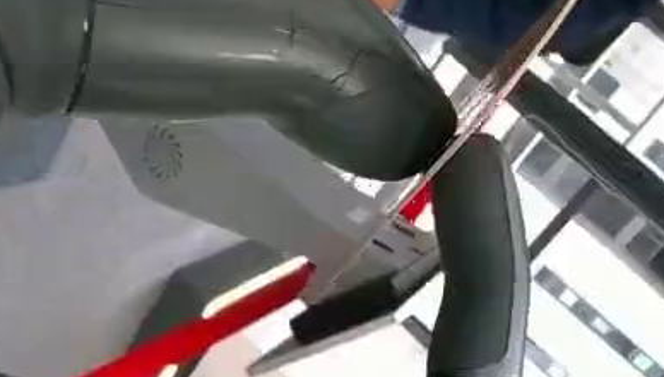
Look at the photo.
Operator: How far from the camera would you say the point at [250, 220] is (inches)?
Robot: 52.9in
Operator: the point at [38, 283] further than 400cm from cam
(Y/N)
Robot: N
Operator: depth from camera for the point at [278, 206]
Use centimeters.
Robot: 131.1cm
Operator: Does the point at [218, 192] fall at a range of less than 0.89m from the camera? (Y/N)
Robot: N
